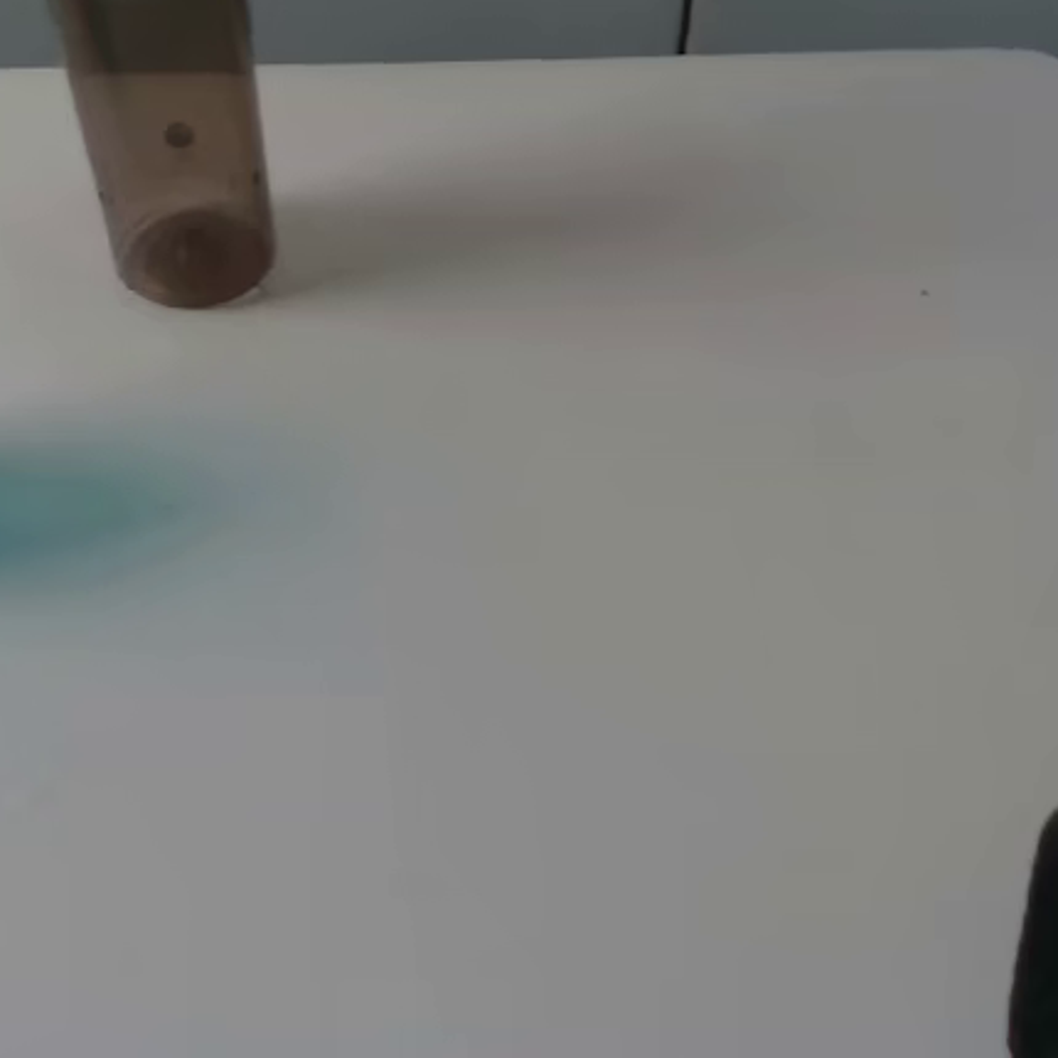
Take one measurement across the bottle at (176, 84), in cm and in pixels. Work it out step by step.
True size: about 6.0 cm
Edges: (75, 97), (251, 76)
Apparent size = sqrt((251 - 75)^2 + (97 - 76)^2) = 177 px
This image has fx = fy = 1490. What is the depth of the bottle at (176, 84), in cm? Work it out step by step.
Depth = focal length * true size / apparent size = 1490 * 6.0 / 177 = 50.5 cm
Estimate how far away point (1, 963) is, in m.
0.385
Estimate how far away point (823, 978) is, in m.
0.379
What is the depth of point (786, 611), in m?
0.458
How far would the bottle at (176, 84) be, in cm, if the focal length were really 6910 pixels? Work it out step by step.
Depth = focal length * true size / apparent size = 6910 * 6.0 / 177 = 234.2 cm
